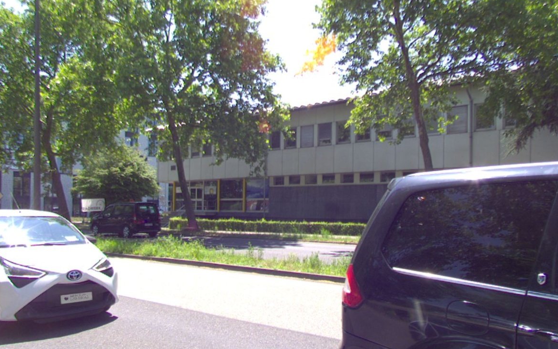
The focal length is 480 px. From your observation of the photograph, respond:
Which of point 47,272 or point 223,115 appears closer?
point 47,272

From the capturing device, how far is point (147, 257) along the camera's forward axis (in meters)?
13.6

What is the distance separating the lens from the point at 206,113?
1014 inches

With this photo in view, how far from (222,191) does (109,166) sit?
53.1ft

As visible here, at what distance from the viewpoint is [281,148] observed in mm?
35545

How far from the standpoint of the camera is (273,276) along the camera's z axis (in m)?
10.6

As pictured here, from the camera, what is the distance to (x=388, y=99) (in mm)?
19704

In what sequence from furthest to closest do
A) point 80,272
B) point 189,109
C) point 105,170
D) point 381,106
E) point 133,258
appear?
point 105,170 → point 189,109 → point 381,106 → point 133,258 → point 80,272

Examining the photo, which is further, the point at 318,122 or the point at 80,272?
the point at 318,122

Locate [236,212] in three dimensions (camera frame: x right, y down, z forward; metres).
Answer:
(-3.56, 3.07, 39.53)

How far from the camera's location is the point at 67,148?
3624cm

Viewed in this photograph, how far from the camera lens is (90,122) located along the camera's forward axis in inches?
1091

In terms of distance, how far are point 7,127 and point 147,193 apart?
17463 millimetres

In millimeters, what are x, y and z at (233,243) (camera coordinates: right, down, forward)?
(-2087, 3085, 21849)

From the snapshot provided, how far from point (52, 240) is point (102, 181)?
44.1 metres

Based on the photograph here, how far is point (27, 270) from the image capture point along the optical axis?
19.4ft

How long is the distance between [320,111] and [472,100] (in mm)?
10151

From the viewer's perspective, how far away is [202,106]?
23239mm

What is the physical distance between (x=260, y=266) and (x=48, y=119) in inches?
1118

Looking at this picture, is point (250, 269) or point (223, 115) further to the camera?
point (223, 115)

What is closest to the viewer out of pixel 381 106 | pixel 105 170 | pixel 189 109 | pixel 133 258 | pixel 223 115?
pixel 133 258

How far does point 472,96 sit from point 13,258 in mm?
25982

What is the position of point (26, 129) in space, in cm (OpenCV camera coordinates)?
(-2139, -369, 4019)
